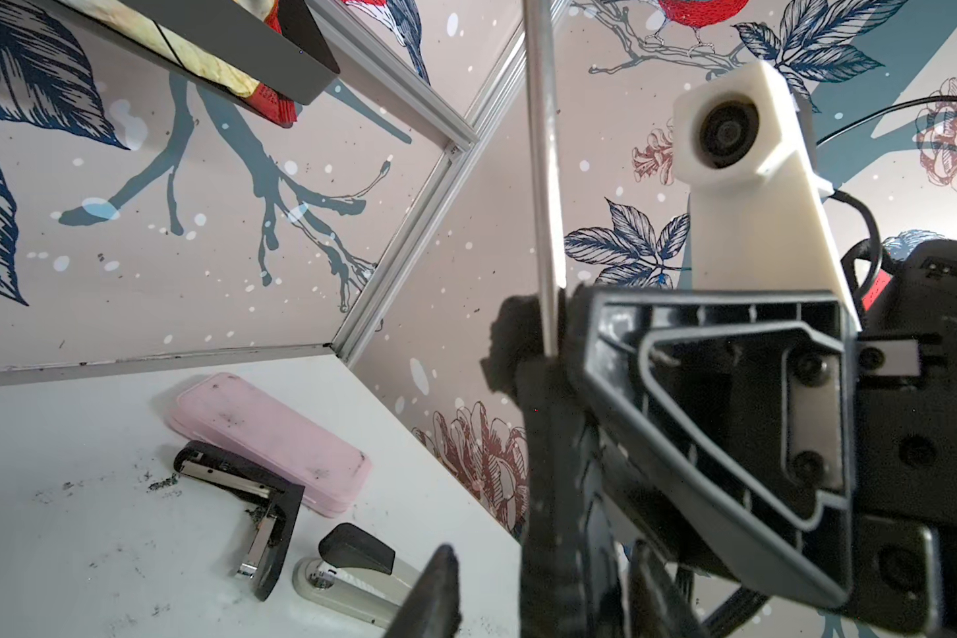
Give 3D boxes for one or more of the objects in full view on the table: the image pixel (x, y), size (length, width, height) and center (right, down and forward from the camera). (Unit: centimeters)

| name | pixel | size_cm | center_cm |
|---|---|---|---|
| black stapler | [279, 499] | [14.7, 5.6, 3.0] | [-21.3, 16.3, 45.5] |

